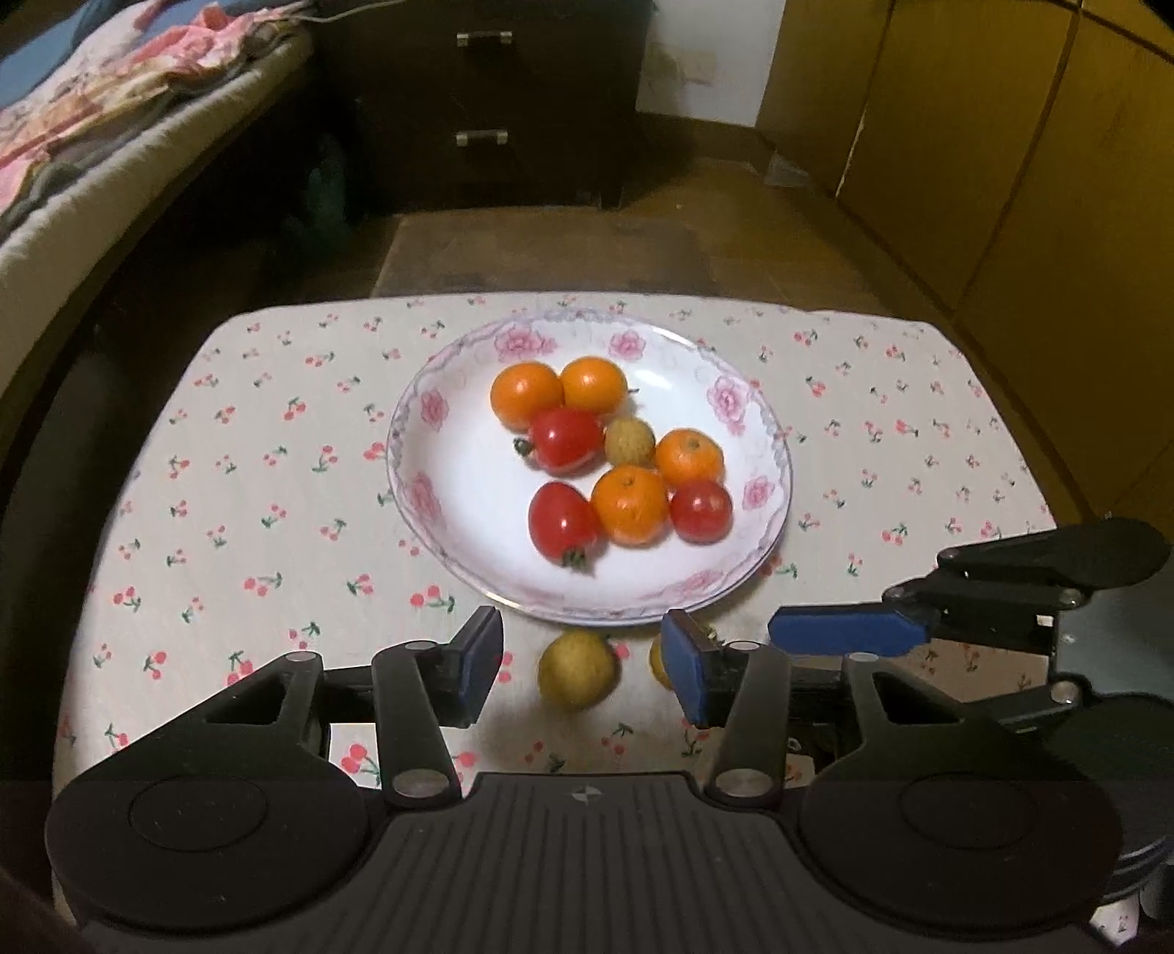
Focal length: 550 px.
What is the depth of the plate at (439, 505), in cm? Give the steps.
Real size ≈ 18.2 cm
Opposite edges: (389, 426), (788, 512)
Apparent size = √((788 − 389)² + (512 − 426)²) = 408 px
Distance = focal length × real size ÷ apparent size = 550 × 18.2 ÷ 408 = 24.5 cm
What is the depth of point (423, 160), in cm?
83.5
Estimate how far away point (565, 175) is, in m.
0.93
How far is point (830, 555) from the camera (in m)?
0.26
